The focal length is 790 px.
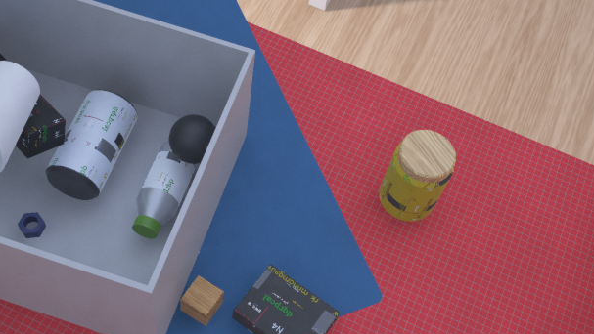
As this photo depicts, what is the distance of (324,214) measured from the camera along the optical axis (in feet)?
3.140

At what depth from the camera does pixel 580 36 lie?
2.134 m

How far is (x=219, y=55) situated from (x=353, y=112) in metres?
0.238

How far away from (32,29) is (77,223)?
0.786ft

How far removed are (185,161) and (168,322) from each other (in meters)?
0.181

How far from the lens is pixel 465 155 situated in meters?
1.027

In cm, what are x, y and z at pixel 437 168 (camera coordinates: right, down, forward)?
(15.7, 0.2, 88.1)

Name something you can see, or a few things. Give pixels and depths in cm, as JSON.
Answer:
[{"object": "can", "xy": [92, 145], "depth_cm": 89.2}, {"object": "cube", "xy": [202, 300], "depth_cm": 84.7}, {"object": "ball", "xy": [191, 138], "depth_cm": 87.4}]

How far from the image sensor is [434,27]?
209.0cm

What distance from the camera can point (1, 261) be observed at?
29.52 inches

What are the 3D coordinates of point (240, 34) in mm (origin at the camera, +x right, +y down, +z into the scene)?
(-78, -183, 1087)

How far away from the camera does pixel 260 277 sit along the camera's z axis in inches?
34.50

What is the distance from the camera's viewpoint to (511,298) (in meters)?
0.929

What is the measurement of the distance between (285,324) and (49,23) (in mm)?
443

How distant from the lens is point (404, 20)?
209.1cm
